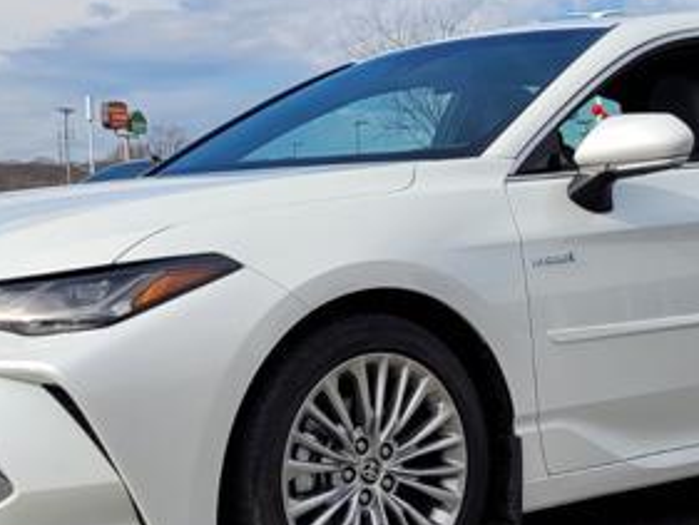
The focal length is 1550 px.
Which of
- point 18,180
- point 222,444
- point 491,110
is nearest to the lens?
point 222,444

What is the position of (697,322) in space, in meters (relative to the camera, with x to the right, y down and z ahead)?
(1.03, 0.18, 4.52)

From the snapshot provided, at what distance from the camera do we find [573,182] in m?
4.33

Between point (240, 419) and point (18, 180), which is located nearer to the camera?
point (240, 419)

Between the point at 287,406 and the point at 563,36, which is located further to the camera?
the point at 563,36

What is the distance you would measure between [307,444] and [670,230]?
4.47ft

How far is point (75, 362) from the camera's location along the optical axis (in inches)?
138

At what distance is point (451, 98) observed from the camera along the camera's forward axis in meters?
4.82

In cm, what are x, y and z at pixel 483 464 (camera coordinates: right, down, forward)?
(36, 54, 411)

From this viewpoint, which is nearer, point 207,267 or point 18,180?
point 207,267

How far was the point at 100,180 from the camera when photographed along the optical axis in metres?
5.25

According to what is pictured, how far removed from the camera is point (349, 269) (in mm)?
3845

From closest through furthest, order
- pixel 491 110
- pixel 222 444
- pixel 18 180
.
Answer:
pixel 222 444
pixel 491 110
pixel 18 180

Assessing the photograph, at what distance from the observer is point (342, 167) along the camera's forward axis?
432cm

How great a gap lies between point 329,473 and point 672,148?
1.28 meters

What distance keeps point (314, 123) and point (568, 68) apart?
0.91 metres

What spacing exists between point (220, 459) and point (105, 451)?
0.28 m

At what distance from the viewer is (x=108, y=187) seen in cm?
441

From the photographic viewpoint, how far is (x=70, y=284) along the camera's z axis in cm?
358

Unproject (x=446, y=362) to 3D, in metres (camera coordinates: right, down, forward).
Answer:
(0.25, 0.26, 4.03)

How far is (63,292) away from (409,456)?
3.30ft

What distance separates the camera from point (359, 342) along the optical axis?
12.7 feet

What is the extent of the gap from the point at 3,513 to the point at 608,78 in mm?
2217
